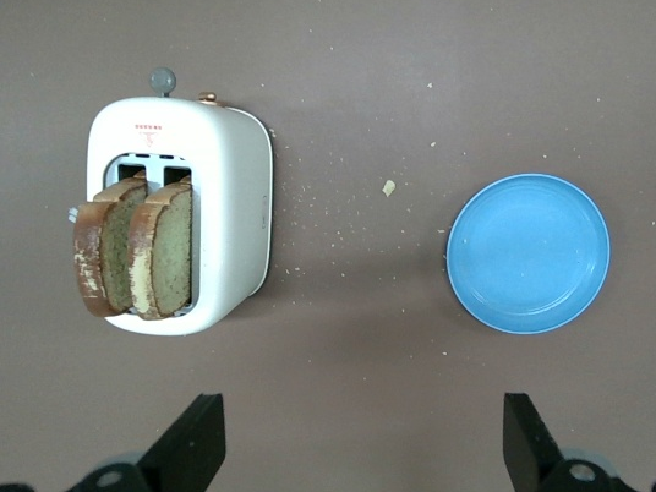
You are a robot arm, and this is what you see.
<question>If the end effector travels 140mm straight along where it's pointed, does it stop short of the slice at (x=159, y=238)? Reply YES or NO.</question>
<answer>YES</answer>
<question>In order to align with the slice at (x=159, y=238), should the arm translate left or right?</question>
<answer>My answer: left.</answer>
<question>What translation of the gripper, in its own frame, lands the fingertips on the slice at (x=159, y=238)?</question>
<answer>It's 176mm left, 33mm up and 211mm forward.</answer>
